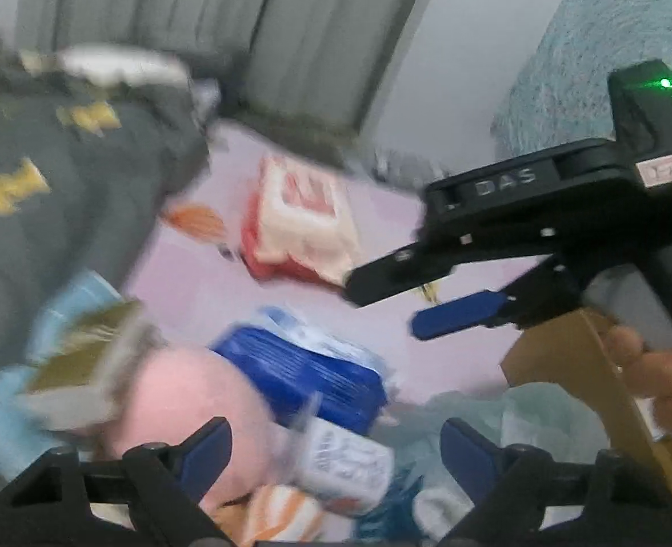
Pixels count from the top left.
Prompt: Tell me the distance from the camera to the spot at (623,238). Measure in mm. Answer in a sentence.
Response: It's roughly 135 millimeters from the lens.

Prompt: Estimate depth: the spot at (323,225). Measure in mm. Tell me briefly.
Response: Roughly 427 millimeters from the viewpoint.

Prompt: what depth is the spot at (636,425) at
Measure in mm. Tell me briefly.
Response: Looks like 247 millimeters.

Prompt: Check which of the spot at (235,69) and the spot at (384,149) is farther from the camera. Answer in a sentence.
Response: That would be the spot at (384,149).

